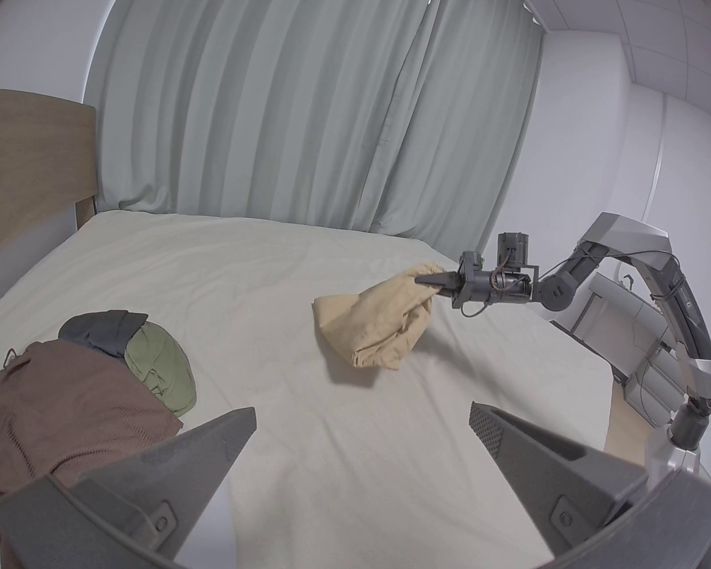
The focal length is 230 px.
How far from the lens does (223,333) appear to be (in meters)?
0.364

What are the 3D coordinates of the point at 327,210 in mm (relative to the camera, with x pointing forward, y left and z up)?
(1318, 166, 435)

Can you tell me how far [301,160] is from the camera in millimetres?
1089

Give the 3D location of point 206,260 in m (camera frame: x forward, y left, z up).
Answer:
(0.574, 0.414, 0.071)

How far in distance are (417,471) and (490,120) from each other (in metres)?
2.116

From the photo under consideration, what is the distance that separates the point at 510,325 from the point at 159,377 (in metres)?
0.933

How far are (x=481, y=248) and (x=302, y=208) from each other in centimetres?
167.4

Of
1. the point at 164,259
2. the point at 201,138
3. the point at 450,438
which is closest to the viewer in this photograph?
the point at 450,438

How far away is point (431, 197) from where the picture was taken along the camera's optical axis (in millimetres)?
1517

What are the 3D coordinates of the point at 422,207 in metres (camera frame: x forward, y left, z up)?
(1.538, -0.470, 0.541)

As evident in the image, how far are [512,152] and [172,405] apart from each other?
2.505 meters

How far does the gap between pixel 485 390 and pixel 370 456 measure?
0.951 ft

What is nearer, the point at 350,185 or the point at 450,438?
the point at 450,438

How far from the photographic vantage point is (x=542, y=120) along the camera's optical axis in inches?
56.13

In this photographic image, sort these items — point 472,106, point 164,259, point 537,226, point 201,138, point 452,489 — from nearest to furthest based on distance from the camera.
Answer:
point 452,489 < point 164,259 < point 201,138 < point 472,106 < point 537,226

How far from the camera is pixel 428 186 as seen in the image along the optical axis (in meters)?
1.467

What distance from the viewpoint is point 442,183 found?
150.9cm

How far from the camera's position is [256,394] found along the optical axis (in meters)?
0.286

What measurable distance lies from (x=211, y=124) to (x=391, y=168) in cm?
102.7

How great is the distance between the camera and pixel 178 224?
2.505ft

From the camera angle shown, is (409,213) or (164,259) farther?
(409,213)

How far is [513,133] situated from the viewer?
59.94 inches

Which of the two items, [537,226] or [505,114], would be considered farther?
[537,226]
